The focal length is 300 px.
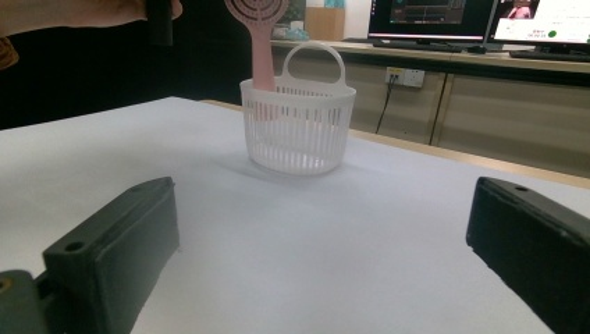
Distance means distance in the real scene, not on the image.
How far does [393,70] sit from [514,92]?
1.631 ft

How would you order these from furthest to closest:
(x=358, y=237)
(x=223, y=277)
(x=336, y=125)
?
(x=336, y=125) > (x=358, y=237) > (x=223, y=277)

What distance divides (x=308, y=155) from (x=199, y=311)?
0.198 m

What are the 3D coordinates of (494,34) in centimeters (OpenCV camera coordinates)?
(96.0, -63.5, 143.9)

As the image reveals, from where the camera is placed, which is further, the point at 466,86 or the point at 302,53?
the point at 302,53

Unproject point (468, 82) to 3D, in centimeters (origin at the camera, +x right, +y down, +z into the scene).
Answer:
(75.6, -36.4, 130.7)

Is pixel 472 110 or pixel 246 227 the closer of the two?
pixel 246 227

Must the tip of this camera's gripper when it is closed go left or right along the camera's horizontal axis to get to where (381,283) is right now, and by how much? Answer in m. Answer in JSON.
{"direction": "right", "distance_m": 0.052}

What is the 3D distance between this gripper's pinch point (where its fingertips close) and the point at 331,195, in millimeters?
207

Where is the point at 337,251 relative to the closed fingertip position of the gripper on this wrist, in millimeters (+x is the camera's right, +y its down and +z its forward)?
(25, 60, 126)

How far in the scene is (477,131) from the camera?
135.9 centimetres

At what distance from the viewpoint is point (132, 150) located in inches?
16.01

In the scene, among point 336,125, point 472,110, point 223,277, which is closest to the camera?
point 223,277

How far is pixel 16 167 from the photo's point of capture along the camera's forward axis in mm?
355

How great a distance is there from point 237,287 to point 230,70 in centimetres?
140.0

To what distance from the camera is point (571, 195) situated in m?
0.328

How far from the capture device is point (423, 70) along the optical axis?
1320 mm

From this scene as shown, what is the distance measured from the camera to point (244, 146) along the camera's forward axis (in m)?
0.430

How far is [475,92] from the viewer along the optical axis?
1.309 meters

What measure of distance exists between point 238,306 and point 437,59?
53.31 inches

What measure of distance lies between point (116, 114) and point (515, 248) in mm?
625

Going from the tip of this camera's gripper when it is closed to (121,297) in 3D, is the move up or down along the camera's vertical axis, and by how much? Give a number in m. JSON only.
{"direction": "down", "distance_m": 0.021}

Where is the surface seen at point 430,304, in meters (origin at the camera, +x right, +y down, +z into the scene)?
(0.088, 0.089, 0.194)

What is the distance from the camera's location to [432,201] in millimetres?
311

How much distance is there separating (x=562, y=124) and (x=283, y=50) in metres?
1.229

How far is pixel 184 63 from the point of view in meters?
1.356

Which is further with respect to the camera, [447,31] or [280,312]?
[447,31]
